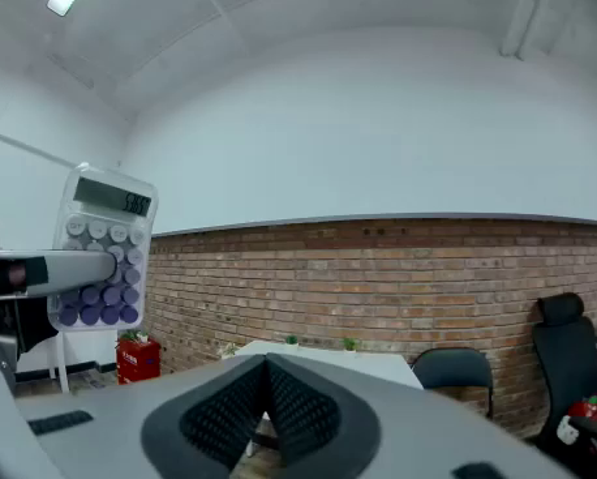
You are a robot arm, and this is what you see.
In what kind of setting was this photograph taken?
It was taken in an indoor room, possibly an office, with a brick and white wall.

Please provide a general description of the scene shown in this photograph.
The photograph shows an indoor room with a brick lower wall and a plain white upper wall. A calculator with round white and purple keys is held up at the left, while the dark, textured jaws of a gripper appear at the bottom. A white table with small green plants, a dark chair and a black office chair with a headrest stand in the background.

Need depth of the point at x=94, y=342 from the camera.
46.2 inches.

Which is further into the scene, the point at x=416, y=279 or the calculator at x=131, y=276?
The point at x=416, y=279.

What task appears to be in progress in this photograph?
Handling or operating a calculator

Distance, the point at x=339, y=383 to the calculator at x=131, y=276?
7.3 inches.

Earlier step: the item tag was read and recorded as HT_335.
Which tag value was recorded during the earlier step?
HT_335

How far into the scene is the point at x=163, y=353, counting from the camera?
46.2 inches.

